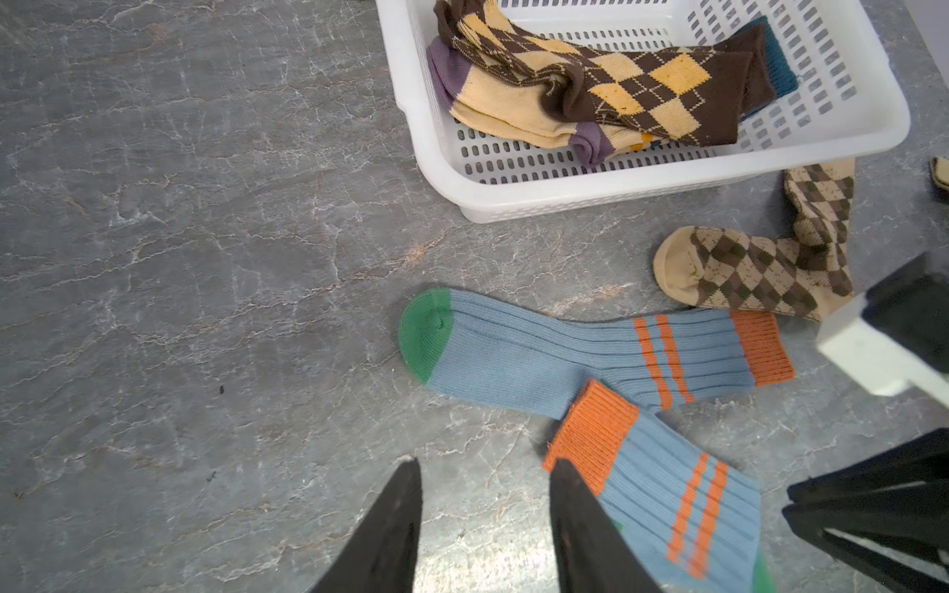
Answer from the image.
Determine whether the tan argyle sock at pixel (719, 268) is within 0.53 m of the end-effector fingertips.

yep

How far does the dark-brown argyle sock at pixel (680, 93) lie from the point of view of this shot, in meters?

approx. 0.30 m

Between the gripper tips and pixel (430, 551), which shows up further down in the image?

pixel (430, 551)

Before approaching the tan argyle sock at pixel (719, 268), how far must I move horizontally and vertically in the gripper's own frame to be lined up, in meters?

right: 0.21 m; down: 0.03 m

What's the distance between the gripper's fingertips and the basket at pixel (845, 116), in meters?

approx. 0.37 m

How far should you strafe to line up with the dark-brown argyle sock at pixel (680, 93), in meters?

right: 0.18 m

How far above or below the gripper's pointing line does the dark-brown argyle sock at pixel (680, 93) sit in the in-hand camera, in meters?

up: 0.10 m

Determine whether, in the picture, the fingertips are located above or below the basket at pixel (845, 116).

below

